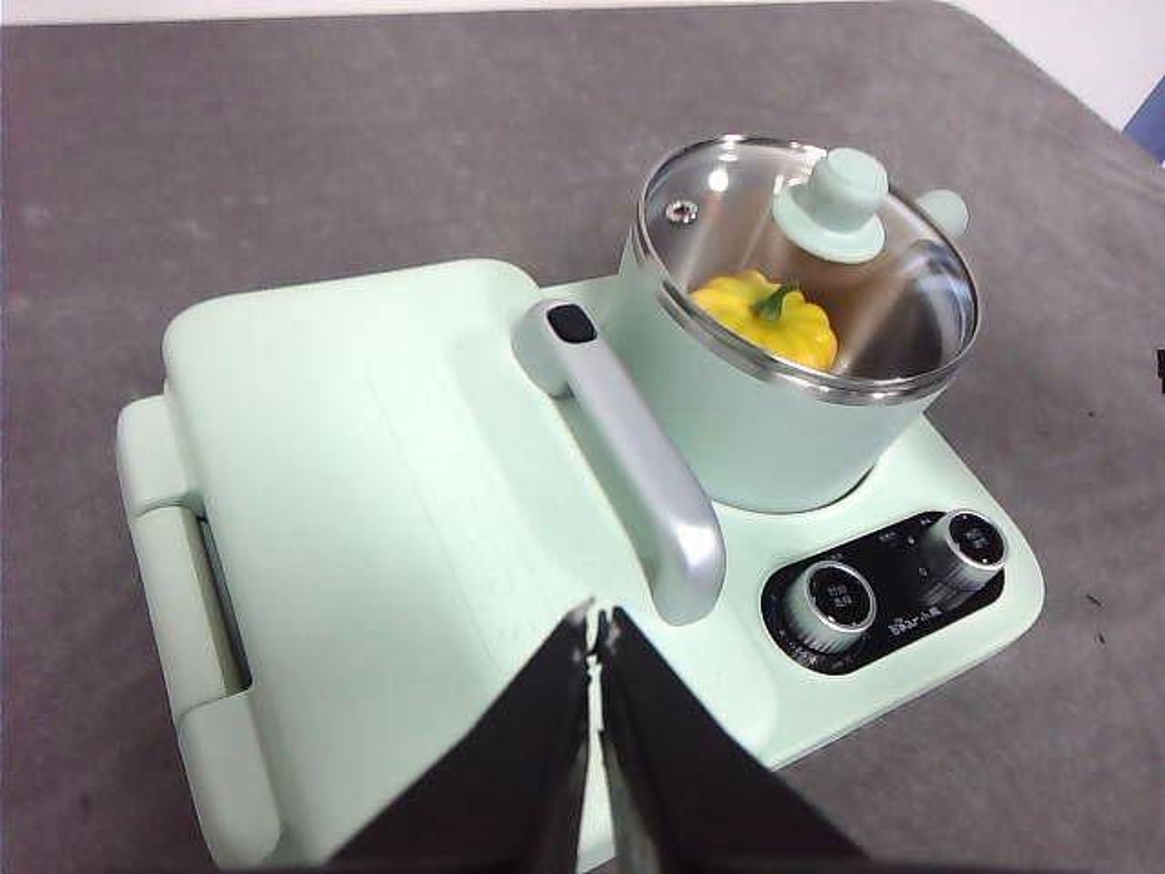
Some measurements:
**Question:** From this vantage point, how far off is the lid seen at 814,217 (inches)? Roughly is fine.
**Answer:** 13 in

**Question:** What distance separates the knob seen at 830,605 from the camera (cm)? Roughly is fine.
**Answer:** 34 cm

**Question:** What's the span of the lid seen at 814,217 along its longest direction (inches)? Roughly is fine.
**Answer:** 6 in

